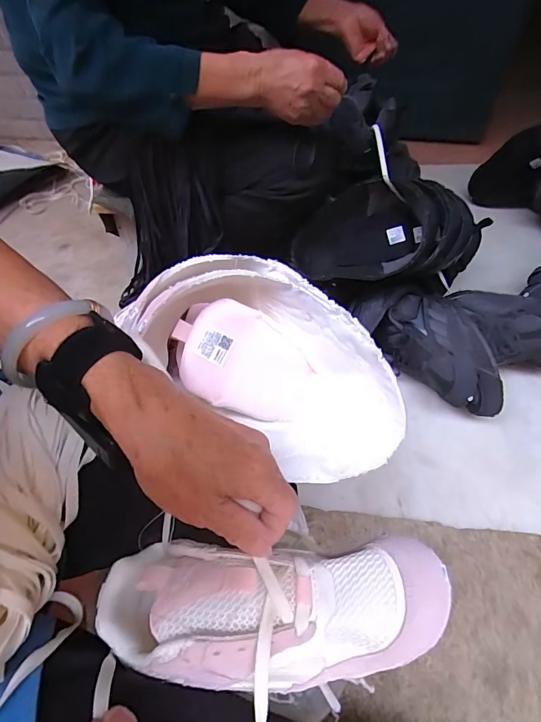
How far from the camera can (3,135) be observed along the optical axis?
1433 millimetres

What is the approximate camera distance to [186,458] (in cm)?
21.1

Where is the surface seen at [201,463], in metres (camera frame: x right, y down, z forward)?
(-0.037, 0.055, 0.213)

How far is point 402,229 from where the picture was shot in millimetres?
669

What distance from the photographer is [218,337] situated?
1.031 feet

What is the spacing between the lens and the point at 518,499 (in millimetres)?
622

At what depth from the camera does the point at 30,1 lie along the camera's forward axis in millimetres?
516

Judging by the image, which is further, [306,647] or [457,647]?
[457,647]

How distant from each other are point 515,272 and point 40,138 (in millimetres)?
1571

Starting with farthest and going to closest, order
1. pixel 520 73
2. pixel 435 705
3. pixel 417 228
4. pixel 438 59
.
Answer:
pixel 520 73, pixel 438 59, pixel 417 228, pixel 435 705

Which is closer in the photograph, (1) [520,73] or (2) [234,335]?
(2) [234,335]

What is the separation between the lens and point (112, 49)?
1.601 ft

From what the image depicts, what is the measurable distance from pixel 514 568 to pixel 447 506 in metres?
0.115

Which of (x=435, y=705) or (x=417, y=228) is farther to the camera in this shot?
(x=417, y=228)

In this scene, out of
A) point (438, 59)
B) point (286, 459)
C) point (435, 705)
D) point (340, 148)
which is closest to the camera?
point (286, 459)

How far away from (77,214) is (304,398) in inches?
45.45

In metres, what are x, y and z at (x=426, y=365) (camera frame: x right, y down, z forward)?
(0.261, 0.007, 0.669)

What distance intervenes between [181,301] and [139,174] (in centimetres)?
43.5

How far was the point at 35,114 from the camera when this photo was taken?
1.348 metres

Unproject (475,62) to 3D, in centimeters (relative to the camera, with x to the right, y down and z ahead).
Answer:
(55.0, -80.1, 107.5)

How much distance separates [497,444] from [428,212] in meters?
0.394

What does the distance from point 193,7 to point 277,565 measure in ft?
2.551

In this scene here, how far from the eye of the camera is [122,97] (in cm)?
53.5
